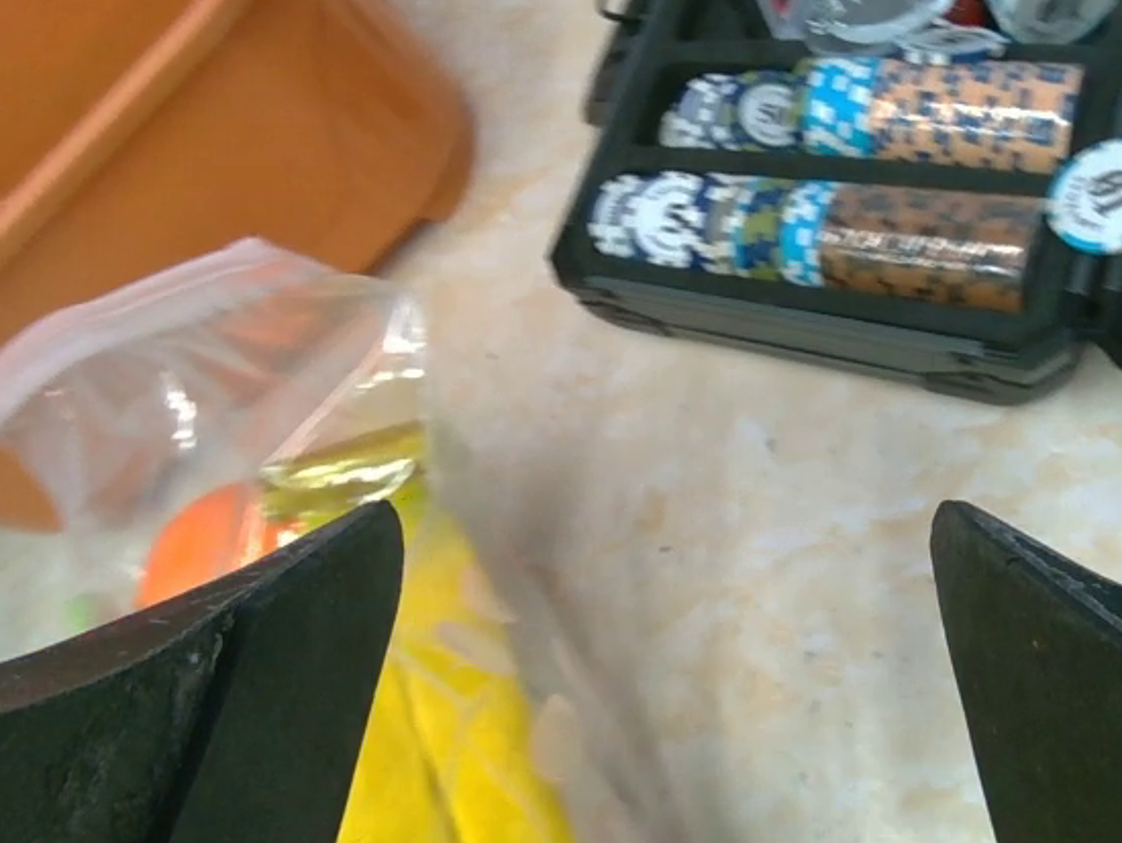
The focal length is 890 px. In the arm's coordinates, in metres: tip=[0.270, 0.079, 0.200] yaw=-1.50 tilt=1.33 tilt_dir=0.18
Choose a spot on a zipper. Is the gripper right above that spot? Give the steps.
Zipper: at (68, 333)
Going straight down, the gripper lands at: (900, 664)
Gap right in the picture ≈ -0.214 m
Gap up in the picture ≈ 0.088 m
Picture right, in the arm's axes = (cos(yaw), sin(yaw)) = (cos(-1.50), sin(-1.50)) = (0.071, -0.997)
Picture up, in the arm's axes = (-sin(yaw), cos(yaw)) = (0.997, 0.071)
Move = gap right × picture right + gap up × picture up = -0.214 × (0.071, -0.997) + 0.088 × (0.997, 0.071) = (0.073, 0.220) m
Target = tip + move = (0.270, 0.079) + (0.073, 0.220) = (0.343, 0.299) m
Distance to move = √(0.073² + 0.220²) = 0.232 m
Lined up (within 0.02 m)? 0.232 ≥ 0.02, so no
